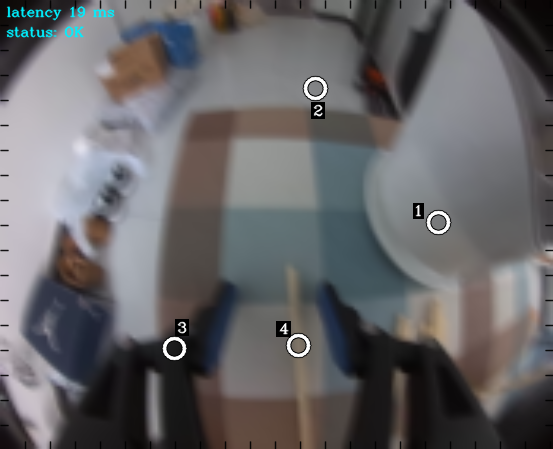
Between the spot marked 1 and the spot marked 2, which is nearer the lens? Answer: the spot marked 1
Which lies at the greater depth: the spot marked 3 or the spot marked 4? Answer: the spot marked 4
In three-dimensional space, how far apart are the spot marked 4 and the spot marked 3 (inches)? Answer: 3.0 inches
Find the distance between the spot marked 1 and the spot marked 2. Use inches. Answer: 36.9 inches
